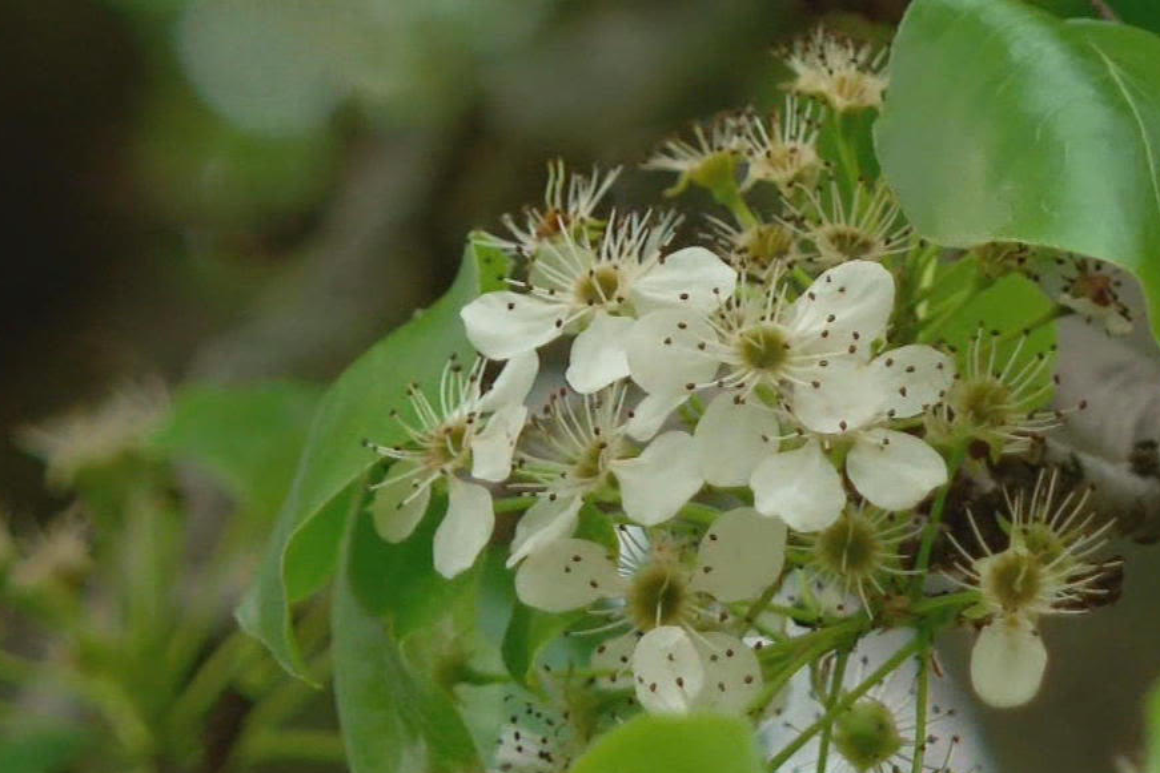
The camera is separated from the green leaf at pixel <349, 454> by 23.9 cm.
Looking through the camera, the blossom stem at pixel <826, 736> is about 23.8 cm away.
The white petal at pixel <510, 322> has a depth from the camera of 23.8 cm.
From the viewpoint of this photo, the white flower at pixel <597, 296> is 24.3 cm away.
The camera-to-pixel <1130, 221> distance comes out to 21.0 cm.
